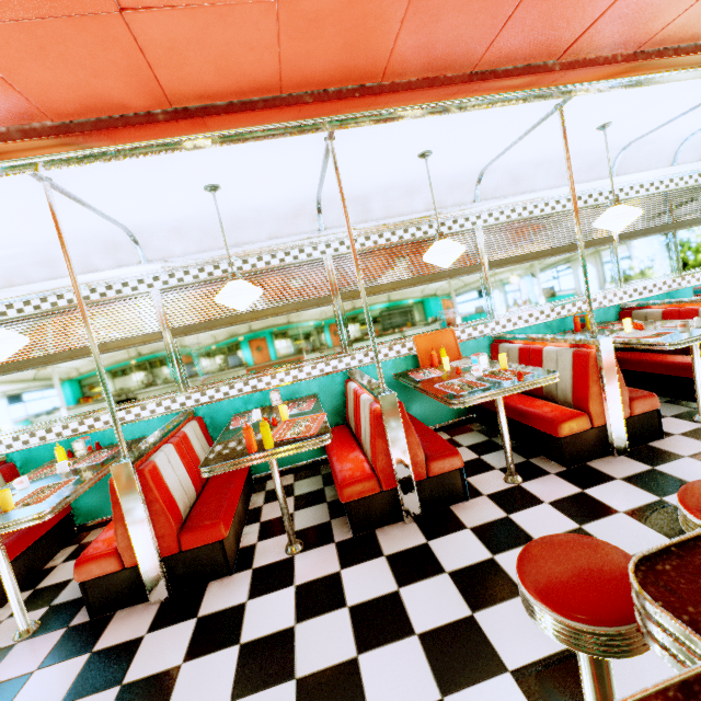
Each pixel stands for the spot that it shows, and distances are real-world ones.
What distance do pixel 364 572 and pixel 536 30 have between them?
3.69 m

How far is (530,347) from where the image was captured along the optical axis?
388 cm

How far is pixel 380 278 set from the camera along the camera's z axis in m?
4.43

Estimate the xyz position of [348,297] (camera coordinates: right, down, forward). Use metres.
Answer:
(-0.02, -0.65, 4.30)

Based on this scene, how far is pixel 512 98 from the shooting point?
250cm

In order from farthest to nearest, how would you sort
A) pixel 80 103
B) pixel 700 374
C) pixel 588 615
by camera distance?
pixel 700 374, pixel 80 103, pixel 588 615

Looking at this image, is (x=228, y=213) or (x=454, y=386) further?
(x=228, y=213)

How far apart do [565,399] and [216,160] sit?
3.72 m

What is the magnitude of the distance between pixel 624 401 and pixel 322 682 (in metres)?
3.23

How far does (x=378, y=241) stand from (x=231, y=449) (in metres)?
2.94

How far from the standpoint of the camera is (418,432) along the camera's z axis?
140 inches

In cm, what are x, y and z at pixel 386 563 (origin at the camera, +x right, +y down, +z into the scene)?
(25, 151, 248)

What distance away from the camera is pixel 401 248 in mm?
4383

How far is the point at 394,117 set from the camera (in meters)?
2.42

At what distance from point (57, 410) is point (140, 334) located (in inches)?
49.1

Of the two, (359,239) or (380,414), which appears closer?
(380,414)

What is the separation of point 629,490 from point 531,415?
0.93m

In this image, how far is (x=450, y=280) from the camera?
458 cm

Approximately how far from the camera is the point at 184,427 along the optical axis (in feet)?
11.9

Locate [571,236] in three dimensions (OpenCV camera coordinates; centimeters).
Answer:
(299, -155, 475)

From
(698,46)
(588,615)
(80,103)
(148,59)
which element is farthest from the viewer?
(698,46)

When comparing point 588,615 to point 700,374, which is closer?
point 588,615

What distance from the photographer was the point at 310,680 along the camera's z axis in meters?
1.78
